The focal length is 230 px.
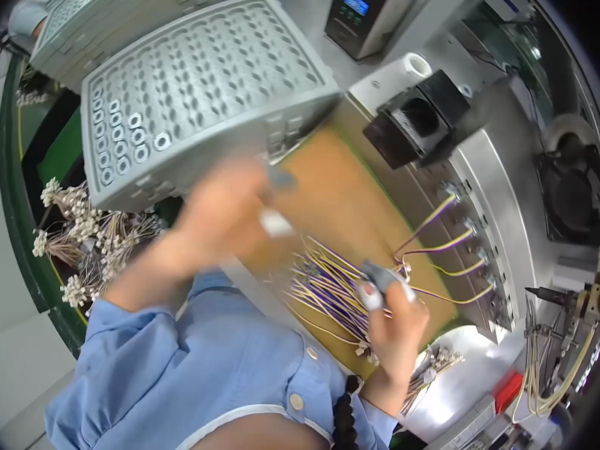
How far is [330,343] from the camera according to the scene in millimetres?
359

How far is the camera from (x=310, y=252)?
0.340m

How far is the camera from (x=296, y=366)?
20.0 centimetres

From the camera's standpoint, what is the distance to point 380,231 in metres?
0.356

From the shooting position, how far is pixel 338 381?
0.235 m

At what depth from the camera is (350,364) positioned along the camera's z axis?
370 millimetres

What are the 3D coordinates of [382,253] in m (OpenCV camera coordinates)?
(0.137, 0.046, 0.362)

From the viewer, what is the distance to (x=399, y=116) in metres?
0.228

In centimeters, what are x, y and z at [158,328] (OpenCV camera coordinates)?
(-13.8, 10.2, 17.8)

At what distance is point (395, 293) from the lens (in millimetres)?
192

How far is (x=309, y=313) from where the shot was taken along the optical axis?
348 millimetres
